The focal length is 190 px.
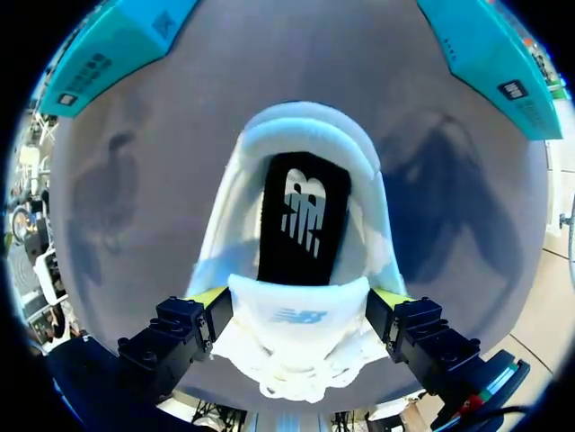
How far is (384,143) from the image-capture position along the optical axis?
0.535ft

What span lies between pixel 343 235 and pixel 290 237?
0.036 metres

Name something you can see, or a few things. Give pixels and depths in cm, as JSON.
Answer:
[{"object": "tongue", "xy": [296, 315], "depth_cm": 8.9}, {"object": "black insole", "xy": [301, 217], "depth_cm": 12.6}]

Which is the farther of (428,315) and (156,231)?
(156,231)

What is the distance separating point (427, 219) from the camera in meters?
0.177

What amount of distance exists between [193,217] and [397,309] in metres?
0.187

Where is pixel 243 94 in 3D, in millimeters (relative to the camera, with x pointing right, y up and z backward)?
(-56, 126, -151)

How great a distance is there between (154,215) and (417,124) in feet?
1.019

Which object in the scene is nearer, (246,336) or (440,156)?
(246,336)

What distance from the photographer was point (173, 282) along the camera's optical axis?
183mm

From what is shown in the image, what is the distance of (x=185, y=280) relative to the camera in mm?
183

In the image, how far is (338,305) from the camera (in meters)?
0.088

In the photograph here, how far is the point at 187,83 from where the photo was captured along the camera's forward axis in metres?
0.144

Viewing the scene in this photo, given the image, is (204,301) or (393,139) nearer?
(204,301)

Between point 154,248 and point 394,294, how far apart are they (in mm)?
241

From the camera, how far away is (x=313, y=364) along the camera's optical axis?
10.8cm

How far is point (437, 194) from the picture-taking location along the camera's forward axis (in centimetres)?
17.2

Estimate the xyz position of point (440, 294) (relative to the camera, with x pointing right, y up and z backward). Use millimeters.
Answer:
(196, -102, -195)
